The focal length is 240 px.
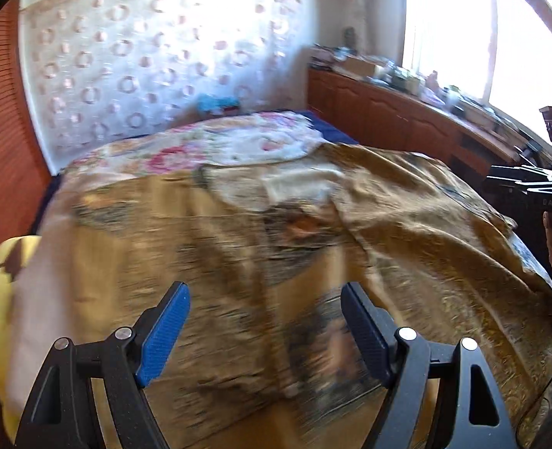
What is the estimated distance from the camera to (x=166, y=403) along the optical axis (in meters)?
0.113

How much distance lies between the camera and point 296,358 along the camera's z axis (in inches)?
5.52

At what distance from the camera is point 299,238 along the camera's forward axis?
227mm

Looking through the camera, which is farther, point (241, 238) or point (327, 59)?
point (327, 59)

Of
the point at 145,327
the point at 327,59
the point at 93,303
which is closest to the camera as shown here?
the point at 145,327

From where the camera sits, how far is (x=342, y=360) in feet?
0.447

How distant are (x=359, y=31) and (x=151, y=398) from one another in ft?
7.822

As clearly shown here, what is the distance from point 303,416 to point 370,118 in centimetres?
178.6

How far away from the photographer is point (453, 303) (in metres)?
0.155

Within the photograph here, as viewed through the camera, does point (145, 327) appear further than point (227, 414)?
No

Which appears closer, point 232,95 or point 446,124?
point 446,124

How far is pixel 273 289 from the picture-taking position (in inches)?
7.40

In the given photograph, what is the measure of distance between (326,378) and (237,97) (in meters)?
2.061

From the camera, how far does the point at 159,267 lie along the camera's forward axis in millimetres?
185

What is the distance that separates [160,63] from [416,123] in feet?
5.971

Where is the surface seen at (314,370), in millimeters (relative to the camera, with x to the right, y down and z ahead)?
(26, 94, 132)

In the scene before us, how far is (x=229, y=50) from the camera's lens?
4.909 ft

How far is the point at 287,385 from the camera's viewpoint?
4.90 inches

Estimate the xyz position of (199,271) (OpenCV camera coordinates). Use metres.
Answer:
(-0.065, 0.040, 0.194)

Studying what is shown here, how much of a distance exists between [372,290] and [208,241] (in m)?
0.151

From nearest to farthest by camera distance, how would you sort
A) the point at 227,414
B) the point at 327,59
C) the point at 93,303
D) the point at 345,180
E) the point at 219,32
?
the point at 227,414 < the point at 93,303 < the point at 345,180 < the point at 219,32 < the point at 327,59

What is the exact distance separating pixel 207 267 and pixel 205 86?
1.889 m

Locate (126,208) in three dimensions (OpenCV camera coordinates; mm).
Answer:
(-147, -16, 201)
